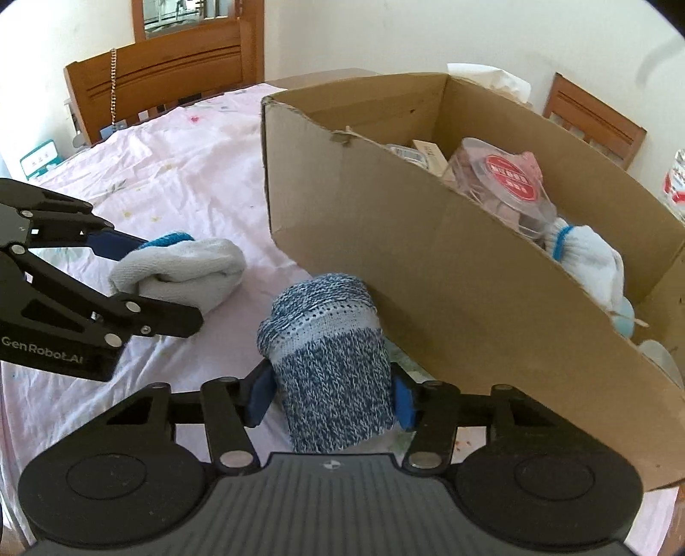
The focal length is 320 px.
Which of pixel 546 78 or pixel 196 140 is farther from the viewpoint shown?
pixel 546 78

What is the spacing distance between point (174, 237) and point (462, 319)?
16.3cm

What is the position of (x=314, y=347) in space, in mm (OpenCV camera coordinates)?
(-7, 22, 128)

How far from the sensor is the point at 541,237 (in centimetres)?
17.1

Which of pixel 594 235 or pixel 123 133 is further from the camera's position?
pixel 123 133

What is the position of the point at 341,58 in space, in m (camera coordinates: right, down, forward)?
(0.053, -1.221, 1.327)

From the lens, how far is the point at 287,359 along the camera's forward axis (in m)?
0.128

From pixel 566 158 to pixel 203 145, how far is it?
0.363 m

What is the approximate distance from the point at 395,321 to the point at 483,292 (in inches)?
2.40

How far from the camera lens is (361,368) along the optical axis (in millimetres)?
125

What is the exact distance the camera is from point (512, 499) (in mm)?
40

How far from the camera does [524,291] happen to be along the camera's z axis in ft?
0.294

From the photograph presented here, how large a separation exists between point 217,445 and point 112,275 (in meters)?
0.121

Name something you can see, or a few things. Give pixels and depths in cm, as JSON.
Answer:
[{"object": "blue-and-white knitted sock roll", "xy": [330, 364], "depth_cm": 12.5}, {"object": "cardboard box", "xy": [385, 257], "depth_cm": 13.5}, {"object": "red lid", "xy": [510, 180], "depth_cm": 17.0}]

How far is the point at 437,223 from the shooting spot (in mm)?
103

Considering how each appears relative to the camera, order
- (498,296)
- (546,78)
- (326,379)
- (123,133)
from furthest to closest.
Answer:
(546,78) → (123,133) → (326,379) → (498,296)

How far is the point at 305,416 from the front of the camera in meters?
0.115

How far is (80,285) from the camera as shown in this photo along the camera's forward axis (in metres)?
0.097
